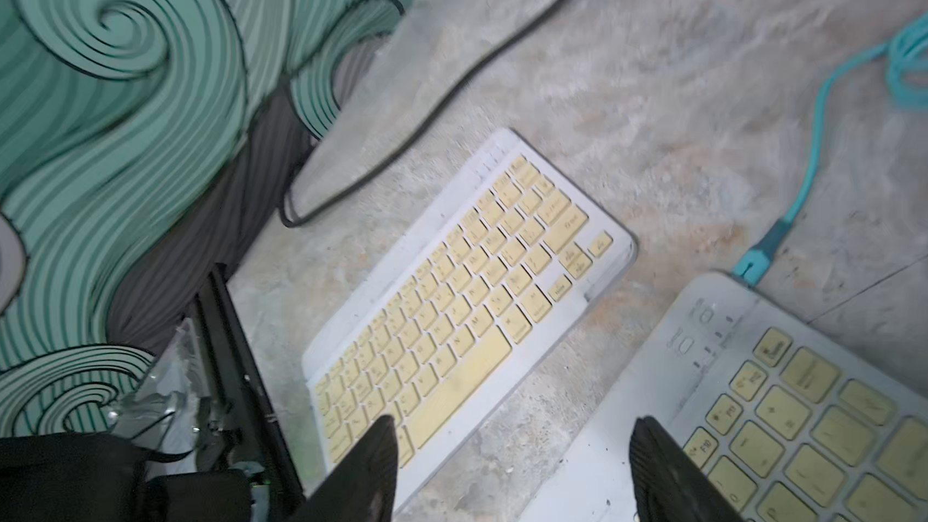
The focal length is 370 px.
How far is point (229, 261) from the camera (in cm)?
46.8
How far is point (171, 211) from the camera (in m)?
0.416
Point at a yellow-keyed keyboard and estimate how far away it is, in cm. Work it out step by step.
Location: (489, 294)
Edge pixels: (326, 453), (574, 187)
Apparent size = sqrt((574 - 326)**2 + (453 - 187)**2) = 364 px
Real size ~ 23.9 cm
Depth = focal length * real size / apparent size = 370 * 23.9 / 364 = 24.3 cm
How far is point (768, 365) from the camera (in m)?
0.154
